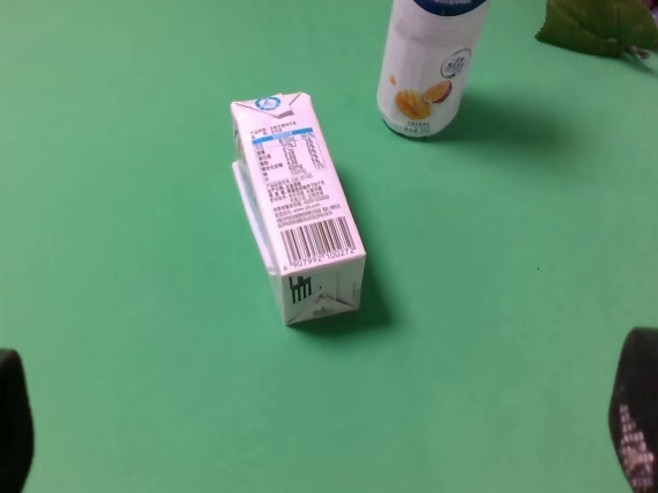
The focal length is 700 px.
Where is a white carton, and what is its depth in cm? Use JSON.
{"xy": [301, 221], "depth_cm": 30.8}
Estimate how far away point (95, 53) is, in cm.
44.6
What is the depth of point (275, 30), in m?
0.456
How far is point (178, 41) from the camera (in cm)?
45.1
